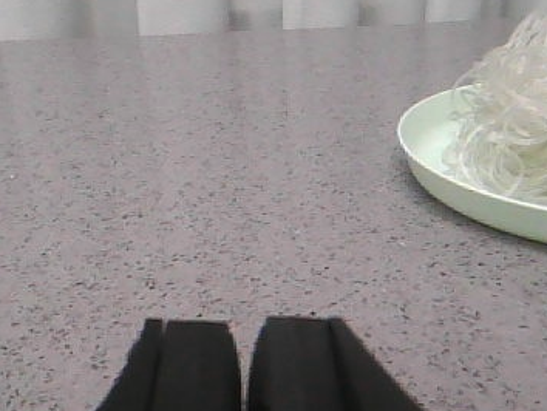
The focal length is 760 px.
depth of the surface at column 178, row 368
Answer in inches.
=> 3.9 inches
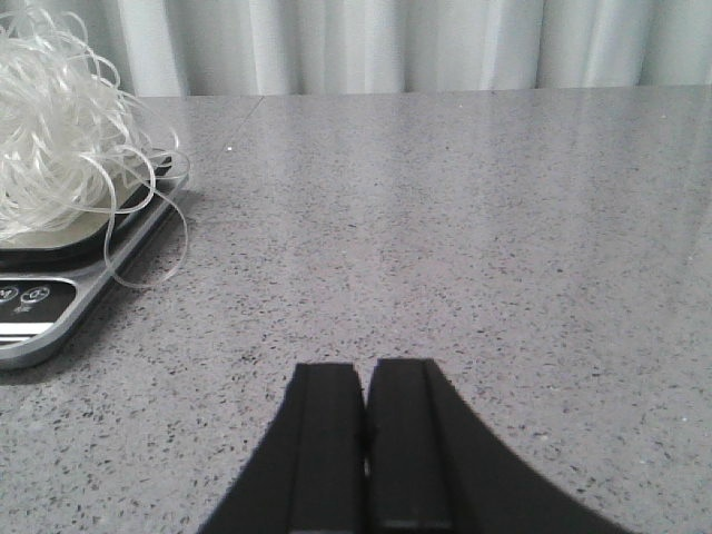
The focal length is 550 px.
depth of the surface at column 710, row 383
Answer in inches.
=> 8.6 inches
